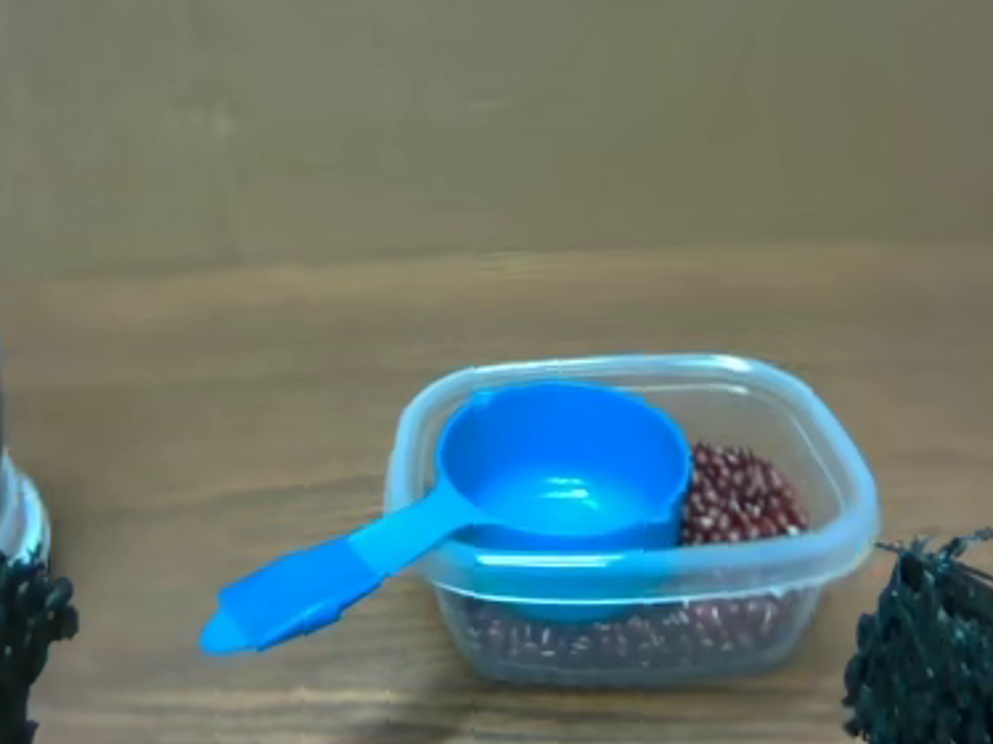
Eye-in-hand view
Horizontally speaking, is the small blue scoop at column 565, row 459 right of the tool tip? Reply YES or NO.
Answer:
YES
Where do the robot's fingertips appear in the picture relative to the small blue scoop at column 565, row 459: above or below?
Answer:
below
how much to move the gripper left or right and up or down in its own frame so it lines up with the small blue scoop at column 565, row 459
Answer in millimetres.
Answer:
right by 37 mm and down by 128 mm
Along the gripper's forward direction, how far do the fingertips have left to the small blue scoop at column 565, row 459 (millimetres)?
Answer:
roughly 205 mm
